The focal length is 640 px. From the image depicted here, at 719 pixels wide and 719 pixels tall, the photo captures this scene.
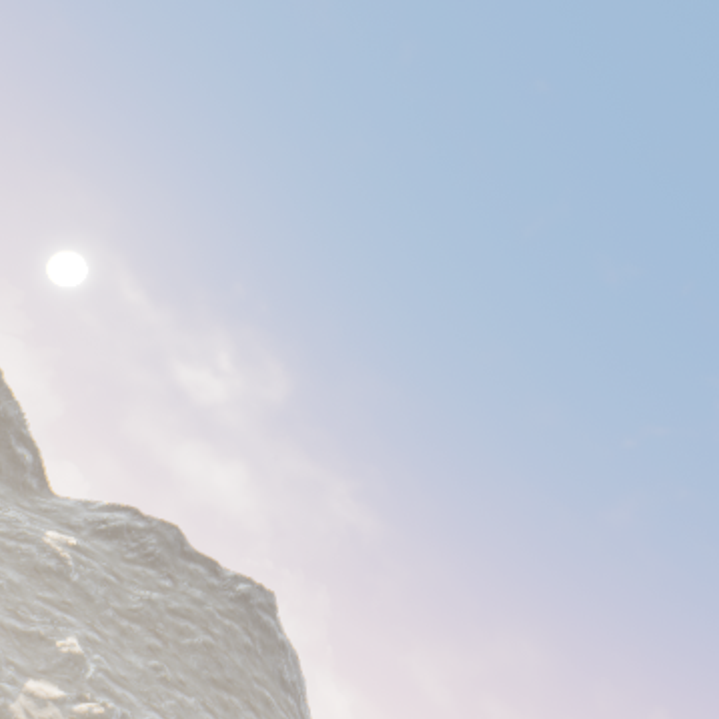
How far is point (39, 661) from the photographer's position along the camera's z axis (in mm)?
66434

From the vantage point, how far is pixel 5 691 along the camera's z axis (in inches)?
2163

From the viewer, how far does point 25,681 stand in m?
60.6

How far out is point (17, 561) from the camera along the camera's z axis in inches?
3290

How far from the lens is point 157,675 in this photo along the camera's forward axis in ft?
276

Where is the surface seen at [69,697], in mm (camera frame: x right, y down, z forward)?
(-26329, 30599, 62999)

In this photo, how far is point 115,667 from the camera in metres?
77.2

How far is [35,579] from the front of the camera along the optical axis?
83.2 m

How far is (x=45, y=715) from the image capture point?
57390mm

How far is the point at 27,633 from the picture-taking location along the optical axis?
6901 centimetres
